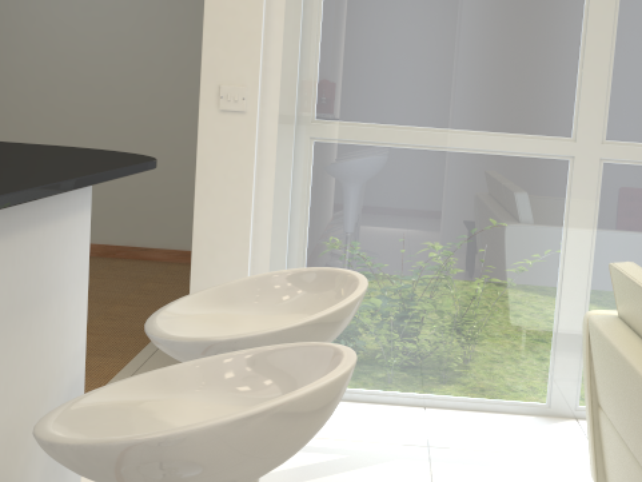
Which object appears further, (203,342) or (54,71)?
(54,71)

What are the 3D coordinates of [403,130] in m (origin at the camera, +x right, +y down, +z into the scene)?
(0.37, -0.49, 5.28)

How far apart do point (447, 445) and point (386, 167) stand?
1290 millimetres

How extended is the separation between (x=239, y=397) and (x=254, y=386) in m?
0.03

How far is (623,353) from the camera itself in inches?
127

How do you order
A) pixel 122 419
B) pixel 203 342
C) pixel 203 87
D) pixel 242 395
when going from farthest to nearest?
pixel 203 87, pixel 203 342, pixel 242 395, pixel 122 419

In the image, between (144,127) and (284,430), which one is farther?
(144,127)

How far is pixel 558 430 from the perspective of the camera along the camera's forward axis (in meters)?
5.16

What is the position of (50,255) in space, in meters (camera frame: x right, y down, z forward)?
(-0.50, 0.03, 2.18)

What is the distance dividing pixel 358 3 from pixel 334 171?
2.46 ft

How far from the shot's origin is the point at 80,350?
2.45m

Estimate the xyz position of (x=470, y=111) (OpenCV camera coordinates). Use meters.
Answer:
(0.67, -0.58, 5.27)

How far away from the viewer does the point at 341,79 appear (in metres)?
5.29

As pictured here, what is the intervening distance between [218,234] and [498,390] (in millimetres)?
1468

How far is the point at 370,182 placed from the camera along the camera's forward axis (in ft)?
17.5

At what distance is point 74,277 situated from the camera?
2.36 meters

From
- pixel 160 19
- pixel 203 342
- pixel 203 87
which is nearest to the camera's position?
pixel 203 342

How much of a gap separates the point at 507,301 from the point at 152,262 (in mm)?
4655

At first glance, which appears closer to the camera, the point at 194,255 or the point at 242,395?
the point at 242,395

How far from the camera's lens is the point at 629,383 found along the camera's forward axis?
10.3ft

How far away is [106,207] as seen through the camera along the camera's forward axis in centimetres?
953

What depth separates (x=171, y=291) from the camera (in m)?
8.14

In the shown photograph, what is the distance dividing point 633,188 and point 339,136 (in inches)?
52.6
